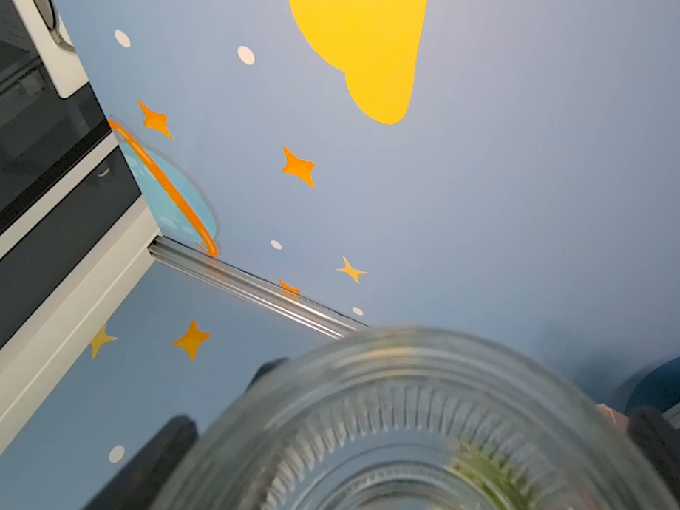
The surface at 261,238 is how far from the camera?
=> About 80.6 cm
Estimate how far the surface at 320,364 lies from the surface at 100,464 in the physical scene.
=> About 83.6 cm
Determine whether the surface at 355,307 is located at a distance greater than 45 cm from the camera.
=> Yes
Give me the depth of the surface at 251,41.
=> About 50.3 cm
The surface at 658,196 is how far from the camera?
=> About 42.5 cm
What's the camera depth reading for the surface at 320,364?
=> About 9.1 cm
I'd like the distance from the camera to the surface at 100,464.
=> About 81.6 cm
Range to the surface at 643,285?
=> About 51.8 cm
